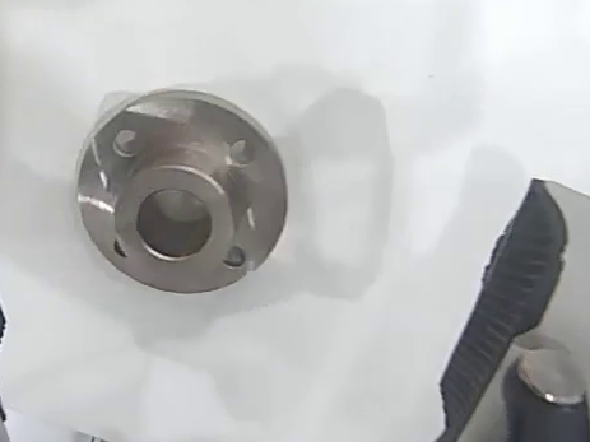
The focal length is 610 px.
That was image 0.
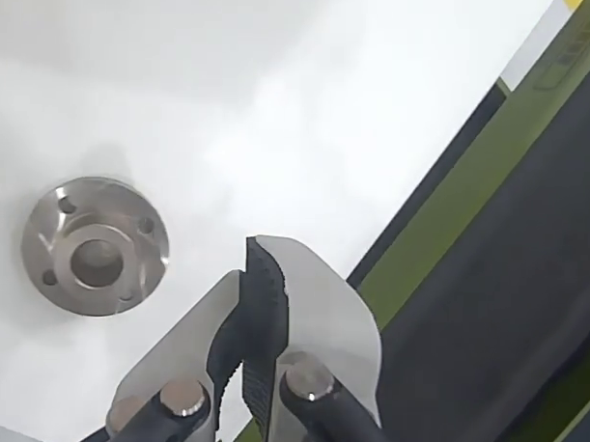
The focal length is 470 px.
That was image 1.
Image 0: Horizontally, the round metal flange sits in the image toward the left.
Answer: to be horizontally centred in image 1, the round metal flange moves right.
